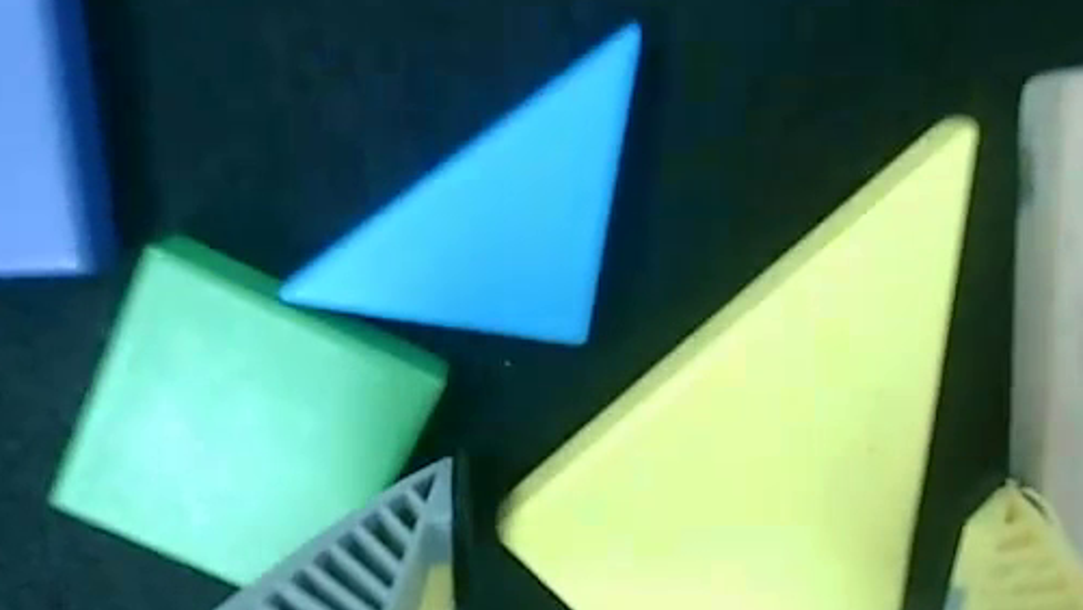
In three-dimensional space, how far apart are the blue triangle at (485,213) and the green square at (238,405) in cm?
approx 3.4 centimetres
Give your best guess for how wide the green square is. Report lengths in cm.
Close to 3.3 centimetres.
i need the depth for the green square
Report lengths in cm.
I'd say 10.8 centimetres.
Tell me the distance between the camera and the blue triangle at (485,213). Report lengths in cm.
10.2 centimetres, roughly.
